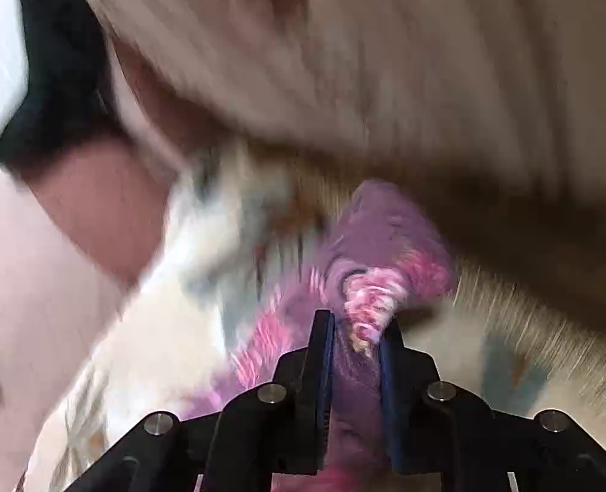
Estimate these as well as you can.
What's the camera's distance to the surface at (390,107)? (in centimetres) 16.3
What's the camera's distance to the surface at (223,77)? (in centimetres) 23.9
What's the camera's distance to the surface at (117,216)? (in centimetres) 35.1
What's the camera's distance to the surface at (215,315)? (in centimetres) 23.5
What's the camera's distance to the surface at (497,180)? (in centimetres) 15.5
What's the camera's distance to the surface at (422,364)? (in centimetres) 8.7
